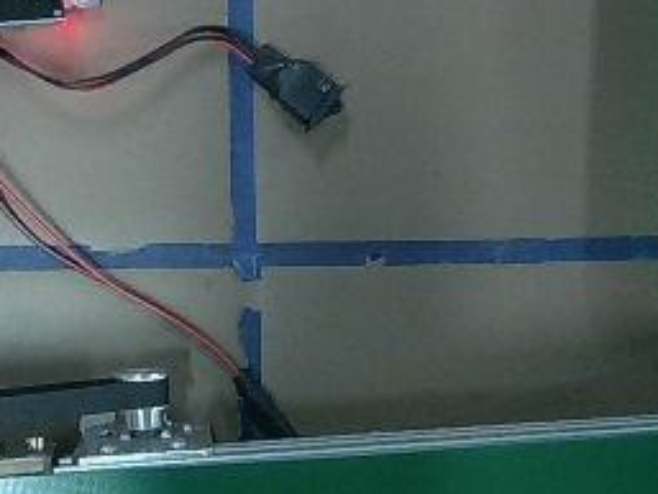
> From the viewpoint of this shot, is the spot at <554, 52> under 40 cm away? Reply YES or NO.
NO
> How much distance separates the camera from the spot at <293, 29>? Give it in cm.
I'd say 48.2 cm.
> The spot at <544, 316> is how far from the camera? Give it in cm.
49.9 cm.
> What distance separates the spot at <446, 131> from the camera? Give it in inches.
19.3 in from the camera.
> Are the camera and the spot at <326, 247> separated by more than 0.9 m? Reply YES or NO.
NO
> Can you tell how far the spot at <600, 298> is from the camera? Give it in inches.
Approximately 19.8 in.
